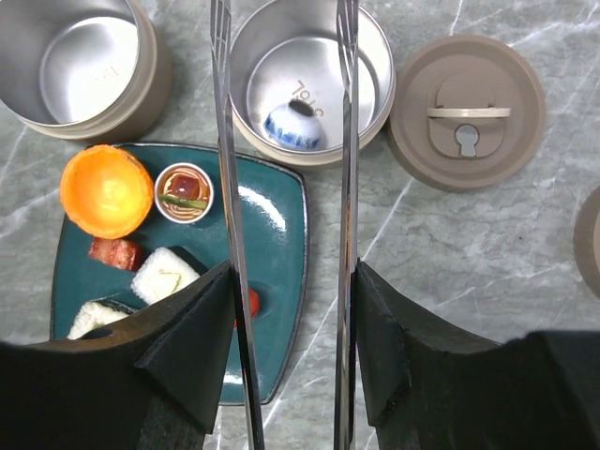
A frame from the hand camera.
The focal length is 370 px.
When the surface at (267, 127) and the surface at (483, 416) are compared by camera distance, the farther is the surface at (267, 127).
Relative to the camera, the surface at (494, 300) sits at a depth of 28.2 cm.
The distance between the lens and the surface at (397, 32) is 29.3 cm.
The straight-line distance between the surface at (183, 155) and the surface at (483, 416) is 26.9 cm.
